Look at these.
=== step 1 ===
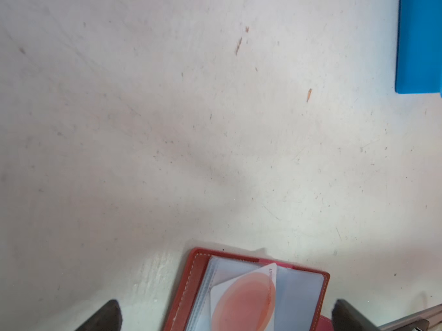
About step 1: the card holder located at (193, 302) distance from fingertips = 39 mm
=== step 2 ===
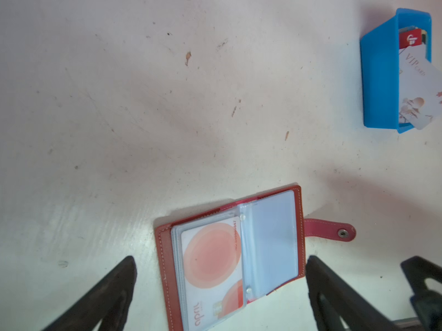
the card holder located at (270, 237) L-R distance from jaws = right: 52 mm
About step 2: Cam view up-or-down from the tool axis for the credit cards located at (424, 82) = up
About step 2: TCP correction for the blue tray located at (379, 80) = right: 200 mm; up: 70 mm
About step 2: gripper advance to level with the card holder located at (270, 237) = 77 mm
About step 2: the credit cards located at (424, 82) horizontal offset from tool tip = right: 253 mm
